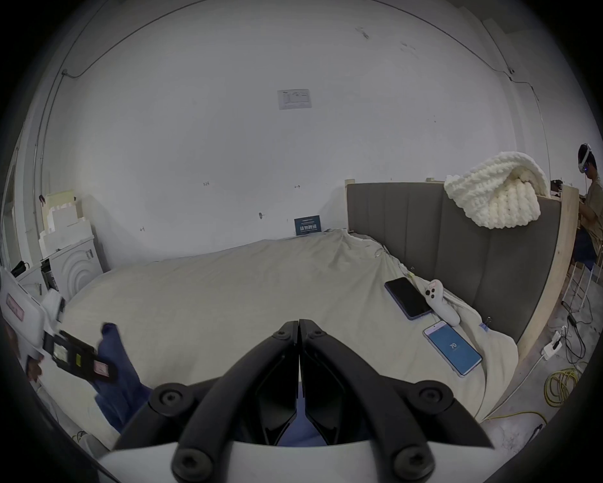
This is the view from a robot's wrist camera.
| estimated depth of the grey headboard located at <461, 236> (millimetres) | 332 |
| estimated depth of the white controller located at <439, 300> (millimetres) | 341 |
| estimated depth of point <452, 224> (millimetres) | 359 |
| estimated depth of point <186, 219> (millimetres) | 1128 |
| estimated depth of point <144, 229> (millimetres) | 1083 |
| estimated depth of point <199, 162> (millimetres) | 1040 |
